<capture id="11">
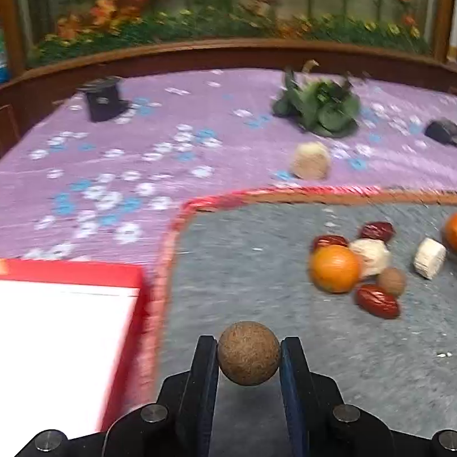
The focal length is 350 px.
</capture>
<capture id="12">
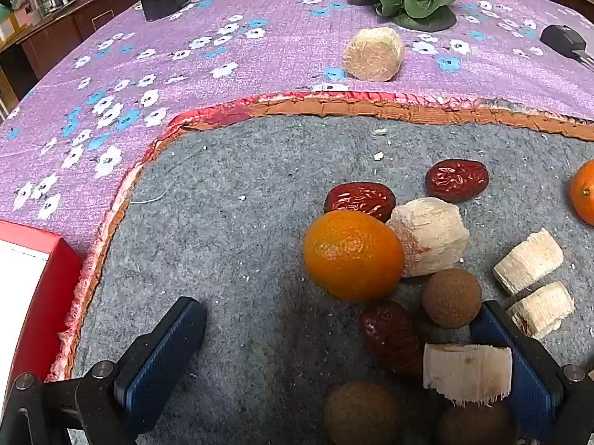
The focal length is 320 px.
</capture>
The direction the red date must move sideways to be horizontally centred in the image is left.
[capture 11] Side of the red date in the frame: right.
